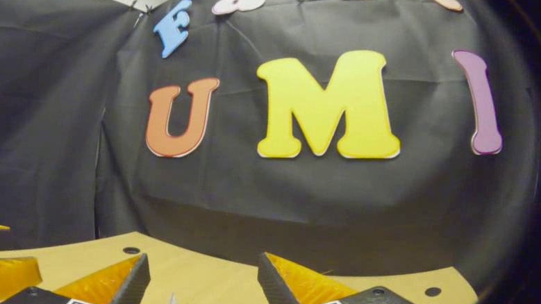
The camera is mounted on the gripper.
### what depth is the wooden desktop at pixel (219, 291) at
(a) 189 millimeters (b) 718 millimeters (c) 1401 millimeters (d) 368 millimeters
(d) 368 millimeters

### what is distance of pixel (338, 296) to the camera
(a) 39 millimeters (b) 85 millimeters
(b) 85 millimeters

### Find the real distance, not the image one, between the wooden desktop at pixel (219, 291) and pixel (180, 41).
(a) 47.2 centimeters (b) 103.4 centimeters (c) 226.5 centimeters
(b) 103.4 centimeters

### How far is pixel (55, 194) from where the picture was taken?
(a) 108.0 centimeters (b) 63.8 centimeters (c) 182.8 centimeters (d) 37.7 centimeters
(b) 63.8 centimeters

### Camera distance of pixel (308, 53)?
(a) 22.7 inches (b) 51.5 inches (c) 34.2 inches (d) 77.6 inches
(a) 22.7 inches

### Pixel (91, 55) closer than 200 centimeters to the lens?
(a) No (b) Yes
(b) Yes

